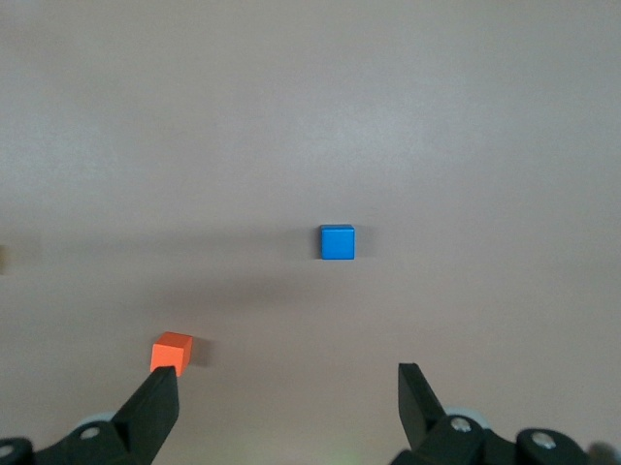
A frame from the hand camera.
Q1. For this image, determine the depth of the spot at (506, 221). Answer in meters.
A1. around 0.614 meters

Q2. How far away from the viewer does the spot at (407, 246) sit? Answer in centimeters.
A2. around 62.0 centimeters

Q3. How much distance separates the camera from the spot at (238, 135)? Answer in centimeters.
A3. around 59.2 centimeters

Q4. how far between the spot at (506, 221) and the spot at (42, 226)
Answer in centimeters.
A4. around 76.4 centimeters

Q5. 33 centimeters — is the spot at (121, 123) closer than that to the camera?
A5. nope

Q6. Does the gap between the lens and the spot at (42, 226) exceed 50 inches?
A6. nope

